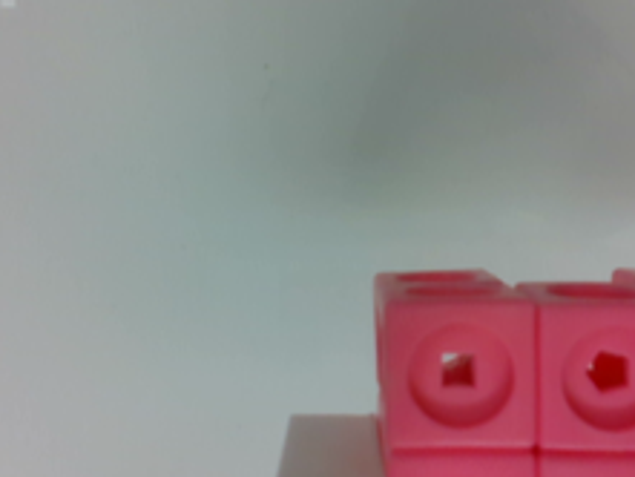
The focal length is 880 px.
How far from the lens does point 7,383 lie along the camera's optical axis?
0.21 meters

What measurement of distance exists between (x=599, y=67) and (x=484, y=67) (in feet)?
0.09

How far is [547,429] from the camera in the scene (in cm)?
9.7

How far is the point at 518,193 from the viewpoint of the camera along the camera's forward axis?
0.669 ft

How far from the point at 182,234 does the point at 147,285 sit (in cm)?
1.5

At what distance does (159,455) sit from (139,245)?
0.164 feet

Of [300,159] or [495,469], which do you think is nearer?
[495,469]

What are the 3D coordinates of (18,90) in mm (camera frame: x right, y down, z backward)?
(-69, -34, -207)

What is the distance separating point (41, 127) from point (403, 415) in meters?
0.14

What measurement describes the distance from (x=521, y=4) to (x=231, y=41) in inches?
2.66

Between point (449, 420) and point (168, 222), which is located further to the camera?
point (168, 222)

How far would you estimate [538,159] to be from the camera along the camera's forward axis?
0.20 metres

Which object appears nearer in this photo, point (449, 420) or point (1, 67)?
point (449, 420)

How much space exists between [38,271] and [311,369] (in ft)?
0.22

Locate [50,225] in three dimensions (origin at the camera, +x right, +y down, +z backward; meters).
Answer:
(-0.062, -0.003, -0.210)

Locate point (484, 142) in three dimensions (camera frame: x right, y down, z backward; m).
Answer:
(0.039, -0.022, -0.203)

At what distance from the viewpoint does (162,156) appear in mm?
207

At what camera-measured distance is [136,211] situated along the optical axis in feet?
0.68

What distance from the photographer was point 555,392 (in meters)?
0.10

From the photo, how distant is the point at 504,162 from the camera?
0.20m

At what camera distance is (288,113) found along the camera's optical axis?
20.5 cm
